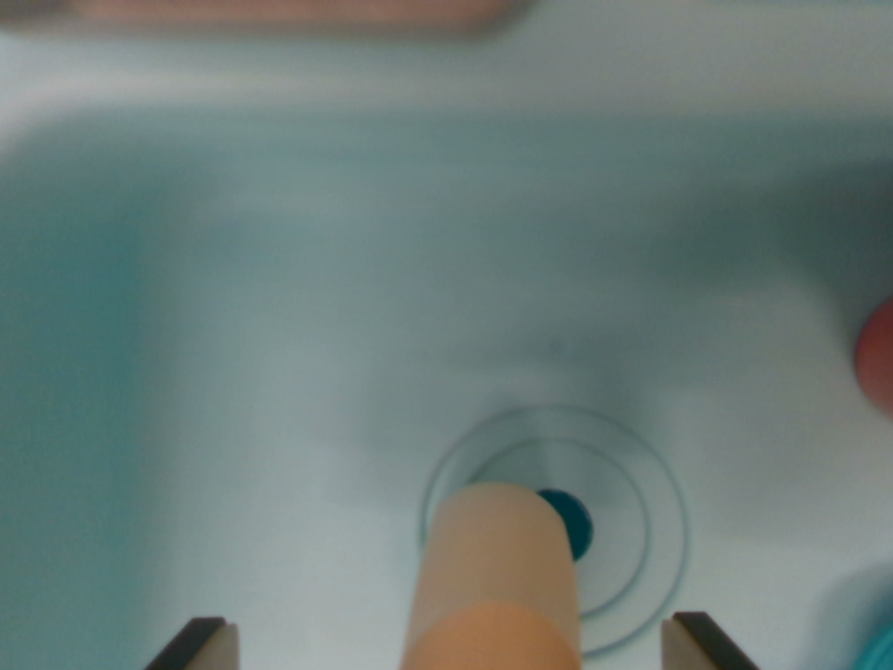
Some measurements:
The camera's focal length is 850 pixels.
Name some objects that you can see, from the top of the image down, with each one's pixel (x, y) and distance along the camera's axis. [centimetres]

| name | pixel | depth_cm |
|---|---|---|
| teal round object | [578, 522] | 19.3 |
| orange cylinder | [496, 589] | 12.9 |

